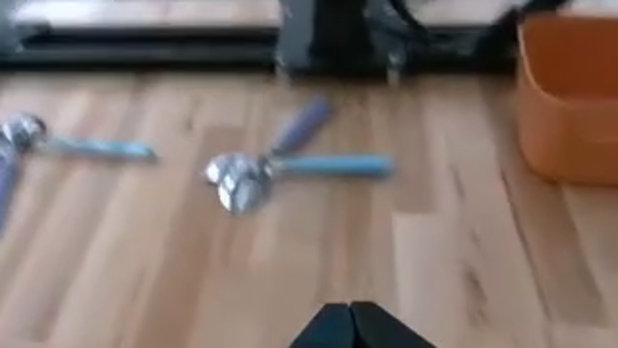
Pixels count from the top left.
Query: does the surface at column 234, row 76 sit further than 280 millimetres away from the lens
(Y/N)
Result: Y.
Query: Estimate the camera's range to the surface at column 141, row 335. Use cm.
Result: 39.2 centimetres.
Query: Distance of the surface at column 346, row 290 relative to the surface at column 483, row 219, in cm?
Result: 12.4 centimetres.
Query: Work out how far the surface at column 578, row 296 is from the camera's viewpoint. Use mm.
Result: 406 millimetres.
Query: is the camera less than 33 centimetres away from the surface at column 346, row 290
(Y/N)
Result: N.
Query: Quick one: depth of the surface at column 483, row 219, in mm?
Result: 467 millimetres.
